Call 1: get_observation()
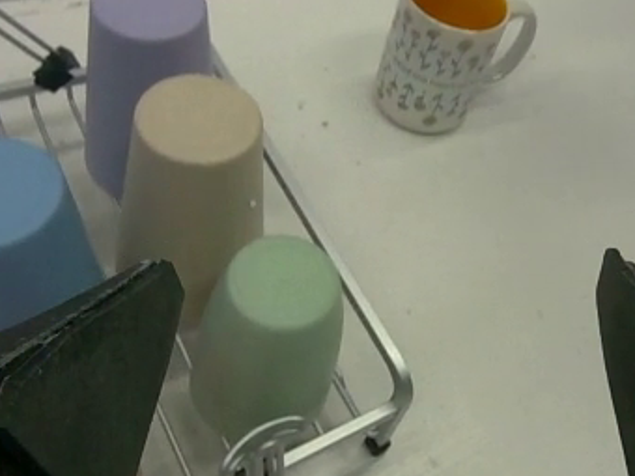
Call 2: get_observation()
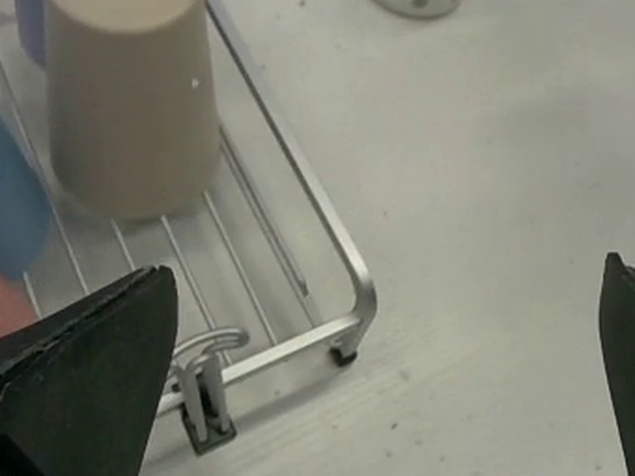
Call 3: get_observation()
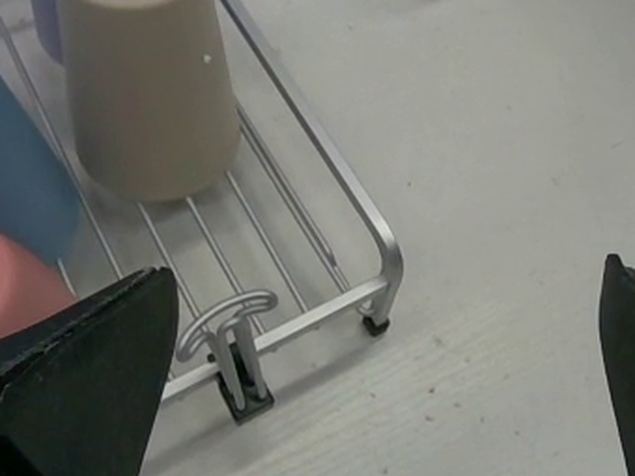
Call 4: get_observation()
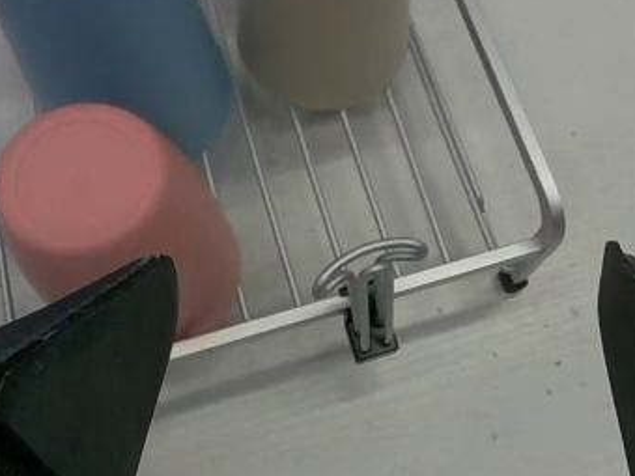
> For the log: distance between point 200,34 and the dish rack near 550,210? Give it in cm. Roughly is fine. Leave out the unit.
16
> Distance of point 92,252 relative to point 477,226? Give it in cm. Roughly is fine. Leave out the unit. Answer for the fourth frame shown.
22
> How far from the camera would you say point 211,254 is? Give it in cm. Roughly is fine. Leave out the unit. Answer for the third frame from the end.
44
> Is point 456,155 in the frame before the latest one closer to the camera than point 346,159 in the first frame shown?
yes
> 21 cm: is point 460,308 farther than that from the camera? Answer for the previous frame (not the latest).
yes
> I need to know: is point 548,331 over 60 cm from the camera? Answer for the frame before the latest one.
no
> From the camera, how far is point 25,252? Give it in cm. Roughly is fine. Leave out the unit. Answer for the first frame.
31
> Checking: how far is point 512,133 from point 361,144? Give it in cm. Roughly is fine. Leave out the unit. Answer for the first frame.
14
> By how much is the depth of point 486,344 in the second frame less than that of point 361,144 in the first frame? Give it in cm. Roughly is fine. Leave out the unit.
16
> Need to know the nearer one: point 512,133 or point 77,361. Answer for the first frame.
point 77,361
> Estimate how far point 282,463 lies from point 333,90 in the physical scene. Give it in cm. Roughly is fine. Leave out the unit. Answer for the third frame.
24
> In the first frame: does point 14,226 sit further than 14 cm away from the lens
yes
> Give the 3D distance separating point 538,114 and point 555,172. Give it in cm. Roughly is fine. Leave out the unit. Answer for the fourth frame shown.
4
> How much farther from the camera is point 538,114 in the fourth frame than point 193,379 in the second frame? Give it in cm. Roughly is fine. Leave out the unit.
11
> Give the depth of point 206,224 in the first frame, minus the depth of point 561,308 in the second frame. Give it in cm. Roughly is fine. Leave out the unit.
-8
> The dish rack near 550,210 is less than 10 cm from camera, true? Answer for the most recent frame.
no
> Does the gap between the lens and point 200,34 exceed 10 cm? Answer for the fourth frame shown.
yes
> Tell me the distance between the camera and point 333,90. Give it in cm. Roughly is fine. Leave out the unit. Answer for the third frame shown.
50
